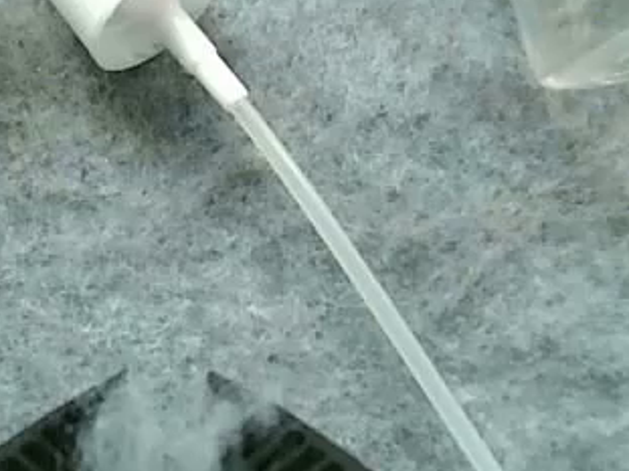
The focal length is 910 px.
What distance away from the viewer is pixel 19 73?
5.44 inches

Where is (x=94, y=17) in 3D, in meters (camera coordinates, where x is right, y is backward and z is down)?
(-0.029, -0.119, -0.029)

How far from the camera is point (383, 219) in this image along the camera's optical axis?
14.0 centimetres

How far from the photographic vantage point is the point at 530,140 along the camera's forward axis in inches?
5.64

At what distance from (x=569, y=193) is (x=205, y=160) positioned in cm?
5.4

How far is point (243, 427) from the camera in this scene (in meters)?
0.12

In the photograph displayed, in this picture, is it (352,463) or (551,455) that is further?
(551,455)

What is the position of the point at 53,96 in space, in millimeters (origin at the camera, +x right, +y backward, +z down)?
(-40, -138, -22)

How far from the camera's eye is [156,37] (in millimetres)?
129

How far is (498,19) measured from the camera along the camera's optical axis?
0.476ft

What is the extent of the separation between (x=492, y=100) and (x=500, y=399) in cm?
4.5

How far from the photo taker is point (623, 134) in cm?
14.5

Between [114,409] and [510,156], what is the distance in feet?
0.23

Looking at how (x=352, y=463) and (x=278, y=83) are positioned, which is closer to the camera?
(x=352, y=463)

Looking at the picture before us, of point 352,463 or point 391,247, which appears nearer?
point 352,463

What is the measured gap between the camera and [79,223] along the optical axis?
0.14m

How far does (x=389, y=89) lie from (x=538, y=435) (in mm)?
56

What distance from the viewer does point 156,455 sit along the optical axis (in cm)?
12.1

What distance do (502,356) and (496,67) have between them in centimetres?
4.3

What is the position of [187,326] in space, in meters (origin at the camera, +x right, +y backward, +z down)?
(-0.019, -0.136, 0.014)

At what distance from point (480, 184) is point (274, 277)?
34mm
